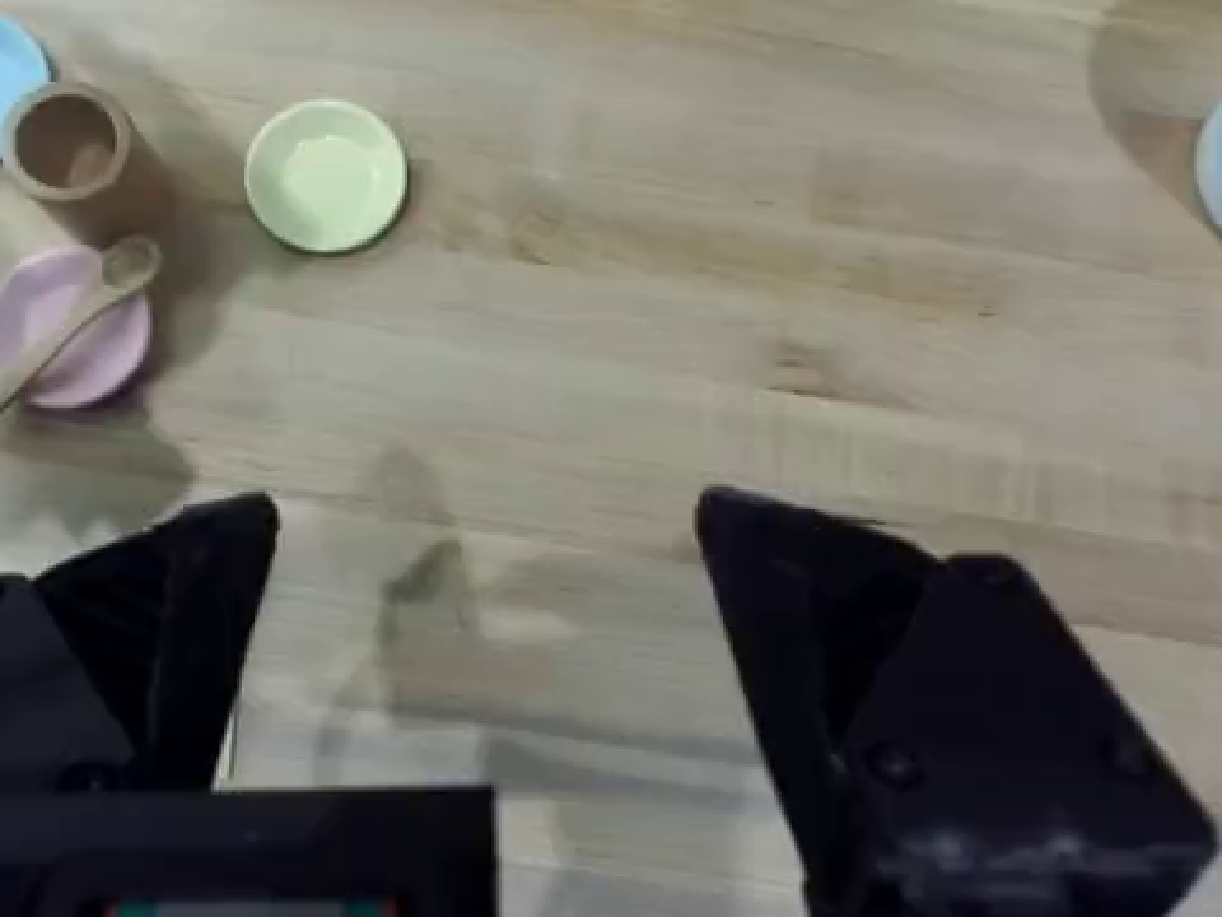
Input: I'd like to know the width of the brown cup.
Output: 5.3 centimeters
Input: How far is the pink plate at (29, 304) away from the brown cup at (80, 161)?
Output: 7.3 centimeters
